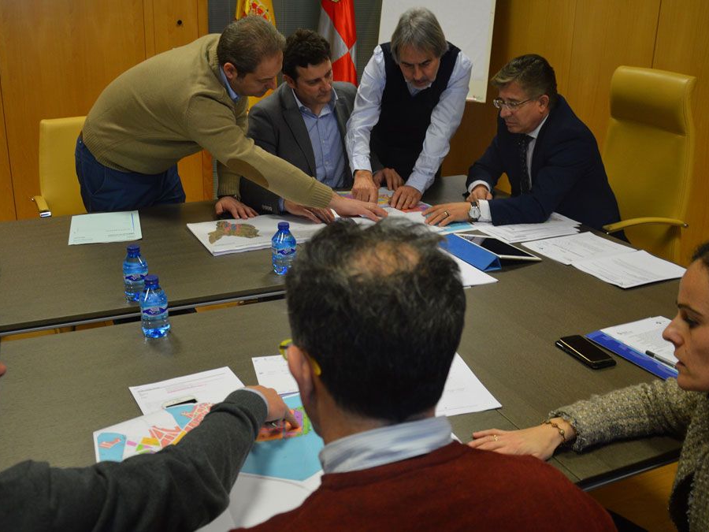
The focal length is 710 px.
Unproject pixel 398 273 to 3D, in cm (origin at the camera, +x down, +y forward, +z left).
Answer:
(1, 90, -5)

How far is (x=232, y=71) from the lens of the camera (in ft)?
8.37

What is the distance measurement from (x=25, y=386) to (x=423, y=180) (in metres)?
2.00

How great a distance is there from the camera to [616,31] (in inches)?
173

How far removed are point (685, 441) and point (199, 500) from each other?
981mm

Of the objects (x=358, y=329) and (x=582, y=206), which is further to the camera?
(x=582, y=206)

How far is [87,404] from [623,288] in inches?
63.3

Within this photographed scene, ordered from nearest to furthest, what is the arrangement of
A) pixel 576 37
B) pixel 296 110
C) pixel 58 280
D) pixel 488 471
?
pixel 488 471 → pixel 58 280 → pixel 296 110 → pixel 576 37

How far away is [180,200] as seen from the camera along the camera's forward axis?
3.27 meters

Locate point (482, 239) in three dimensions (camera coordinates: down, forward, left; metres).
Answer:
(-0.09, 2.60, -0.46)

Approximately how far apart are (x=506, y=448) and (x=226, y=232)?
1.54 meters

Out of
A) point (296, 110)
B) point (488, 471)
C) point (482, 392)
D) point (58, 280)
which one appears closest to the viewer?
point (488, 471)

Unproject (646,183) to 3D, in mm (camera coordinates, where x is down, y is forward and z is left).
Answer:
(-361, 3173, -1271)

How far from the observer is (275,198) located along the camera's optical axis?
2870mm

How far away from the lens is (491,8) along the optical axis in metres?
4.98

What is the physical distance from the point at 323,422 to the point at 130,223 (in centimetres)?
201

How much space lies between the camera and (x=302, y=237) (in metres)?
2.58

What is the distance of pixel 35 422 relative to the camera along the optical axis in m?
1.47

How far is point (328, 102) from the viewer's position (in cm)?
329

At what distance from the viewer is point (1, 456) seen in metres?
1.36

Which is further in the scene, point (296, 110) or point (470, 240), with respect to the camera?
point (296, 110)

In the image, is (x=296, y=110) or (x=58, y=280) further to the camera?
(x=296, y=110)

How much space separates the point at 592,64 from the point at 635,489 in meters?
3.16
